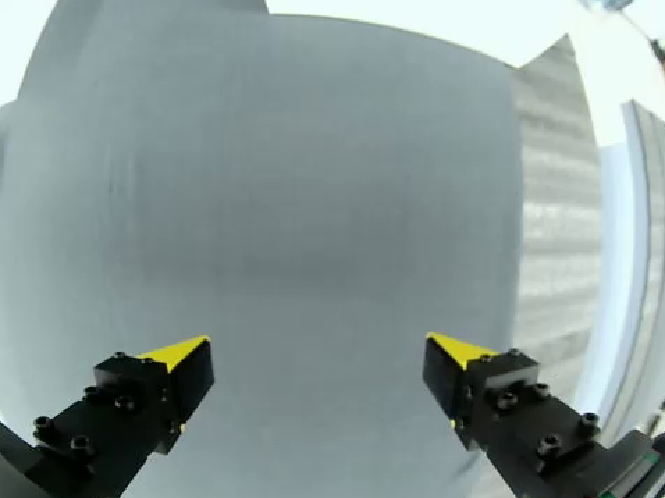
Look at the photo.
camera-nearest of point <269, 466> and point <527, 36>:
point <527, 36>
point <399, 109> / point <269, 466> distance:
51.7 centimetres
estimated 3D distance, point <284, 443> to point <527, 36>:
64.3 centimetres
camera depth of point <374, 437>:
34.6 centimetres
